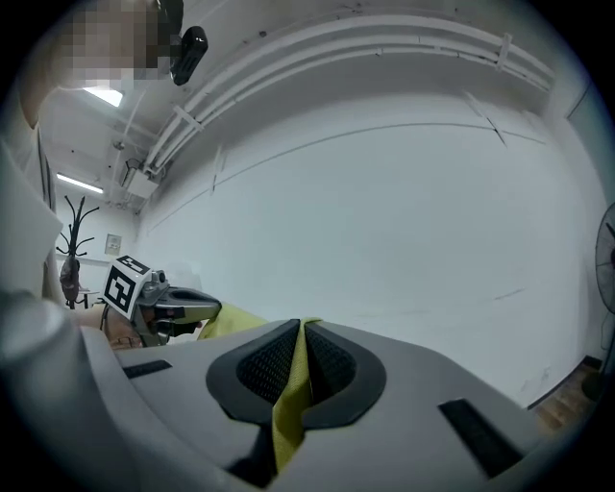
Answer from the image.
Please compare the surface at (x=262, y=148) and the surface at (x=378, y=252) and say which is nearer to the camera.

The surface at (x=378, y=252).

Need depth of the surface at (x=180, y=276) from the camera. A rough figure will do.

40 inches.

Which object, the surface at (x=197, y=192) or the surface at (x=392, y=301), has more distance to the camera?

The surface at (x=197, y=192).

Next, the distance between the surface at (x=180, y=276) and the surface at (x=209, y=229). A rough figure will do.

19 inches.

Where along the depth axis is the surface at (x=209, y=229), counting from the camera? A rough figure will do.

45 inches.

